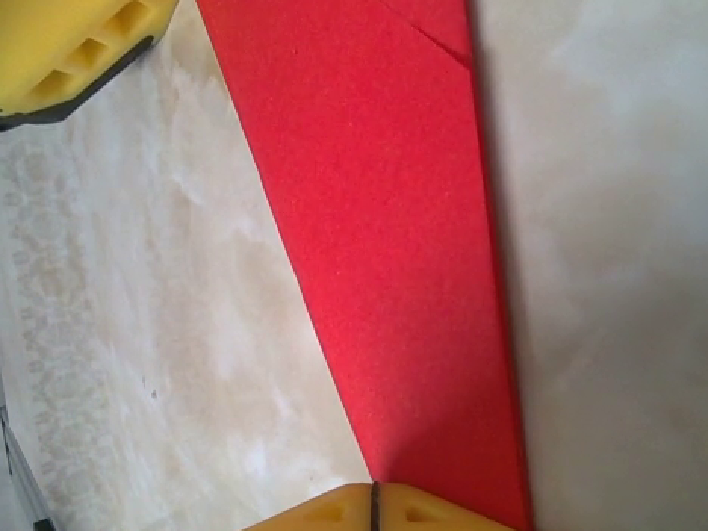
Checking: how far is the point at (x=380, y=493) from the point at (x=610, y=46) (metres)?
approximately 0.064 m
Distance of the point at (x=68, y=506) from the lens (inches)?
approximately 14.6 in
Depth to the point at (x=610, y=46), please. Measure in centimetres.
approximately 5.9 cm
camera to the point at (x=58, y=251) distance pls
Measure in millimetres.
approximately 282 mm
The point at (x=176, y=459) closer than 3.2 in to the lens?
no
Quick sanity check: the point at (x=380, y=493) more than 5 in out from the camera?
no
